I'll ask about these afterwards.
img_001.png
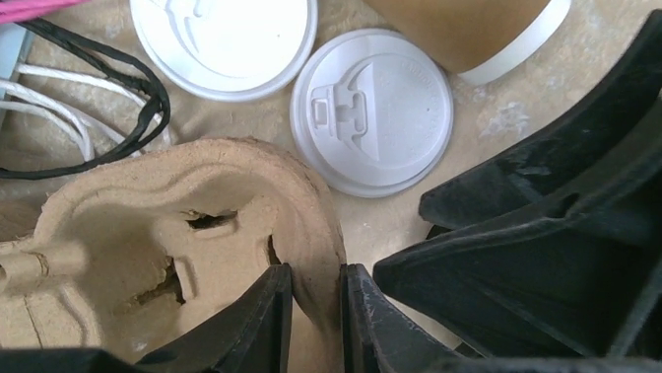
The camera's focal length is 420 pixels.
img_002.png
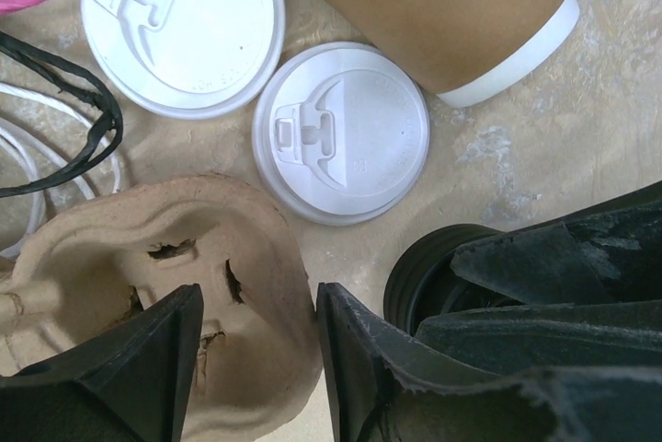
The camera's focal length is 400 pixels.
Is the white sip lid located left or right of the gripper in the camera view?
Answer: left
